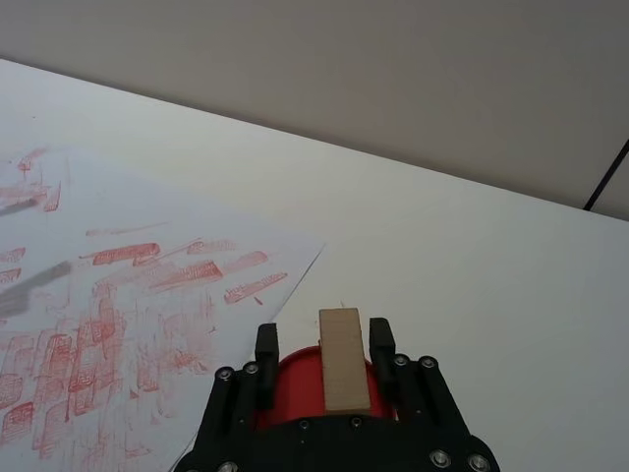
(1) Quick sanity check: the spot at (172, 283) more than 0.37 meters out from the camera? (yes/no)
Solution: no
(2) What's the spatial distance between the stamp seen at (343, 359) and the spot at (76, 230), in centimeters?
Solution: Straight line: 21.8 centimeters.
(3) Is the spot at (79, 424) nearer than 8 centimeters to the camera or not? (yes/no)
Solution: no
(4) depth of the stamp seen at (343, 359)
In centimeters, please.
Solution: 14.9 centimeters from the camera.
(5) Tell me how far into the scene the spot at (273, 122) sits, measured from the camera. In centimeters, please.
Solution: The depth is 39.3 centimeters.
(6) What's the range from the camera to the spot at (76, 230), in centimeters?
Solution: The camera is 26.5 centimeters from the spot at (76, 230).
